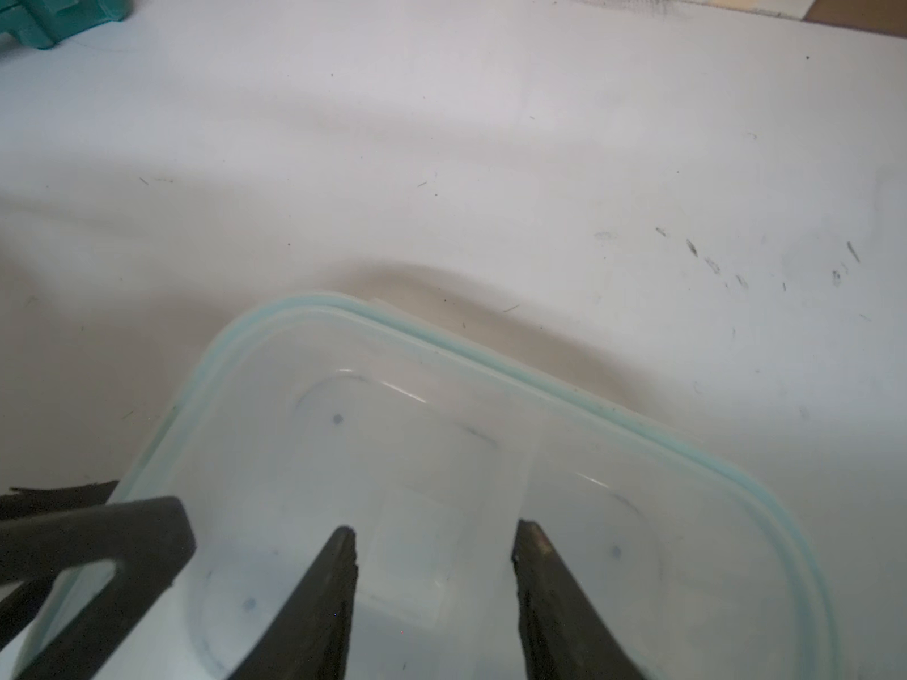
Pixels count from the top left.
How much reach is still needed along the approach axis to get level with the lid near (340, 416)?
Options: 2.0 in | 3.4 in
3.4 in
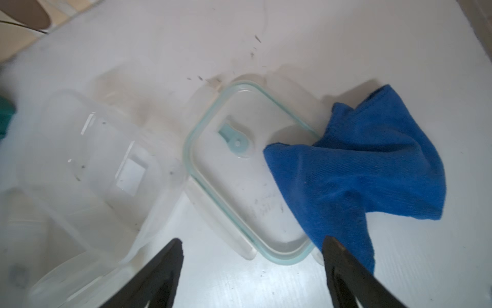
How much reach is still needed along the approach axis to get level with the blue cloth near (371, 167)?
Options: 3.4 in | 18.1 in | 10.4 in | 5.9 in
3.4 in
